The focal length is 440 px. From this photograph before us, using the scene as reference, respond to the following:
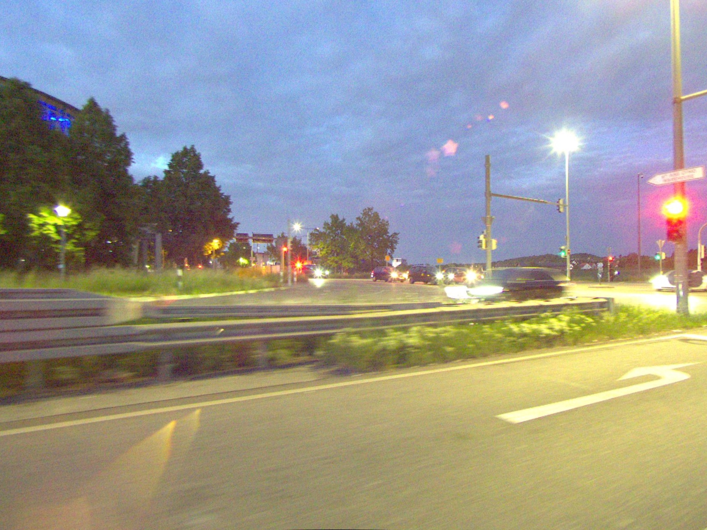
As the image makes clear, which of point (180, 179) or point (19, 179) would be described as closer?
point (19, 179)

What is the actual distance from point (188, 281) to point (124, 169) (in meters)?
16.4

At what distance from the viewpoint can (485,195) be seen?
89.0 ft

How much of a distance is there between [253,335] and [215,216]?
40.6 m

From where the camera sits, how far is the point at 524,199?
29.0 m

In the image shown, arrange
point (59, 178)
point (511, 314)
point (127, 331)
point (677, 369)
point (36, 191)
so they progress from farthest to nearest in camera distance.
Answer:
point (59, 178) > point (36, 191) > point (511, 314) > point (677, 369) > point (127, 331)

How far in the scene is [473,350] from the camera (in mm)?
7452

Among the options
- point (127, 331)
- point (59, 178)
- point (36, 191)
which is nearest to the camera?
point (127, 331)

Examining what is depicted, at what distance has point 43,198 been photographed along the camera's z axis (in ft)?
75.2

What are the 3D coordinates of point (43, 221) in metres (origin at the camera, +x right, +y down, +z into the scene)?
(-16.21, -2.15, 22.20)

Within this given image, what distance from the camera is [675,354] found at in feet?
25.6

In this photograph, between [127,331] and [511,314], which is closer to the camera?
[127,331]

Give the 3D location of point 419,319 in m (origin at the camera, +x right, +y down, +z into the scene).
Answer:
(1.17, 0.94, 7.81)

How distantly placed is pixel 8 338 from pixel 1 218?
22.4m

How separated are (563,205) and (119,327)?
32.1 m

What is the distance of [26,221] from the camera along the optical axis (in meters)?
22.3

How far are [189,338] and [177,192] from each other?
1606 inches

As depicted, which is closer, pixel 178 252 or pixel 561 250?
pixel 561 250

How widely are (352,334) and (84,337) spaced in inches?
140

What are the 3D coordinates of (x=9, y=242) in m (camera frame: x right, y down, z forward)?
(-19.22, -1.19, 23.70)

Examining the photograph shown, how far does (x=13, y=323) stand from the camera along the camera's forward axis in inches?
171

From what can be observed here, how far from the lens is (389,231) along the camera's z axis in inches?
2915

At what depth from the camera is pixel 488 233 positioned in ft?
88.3
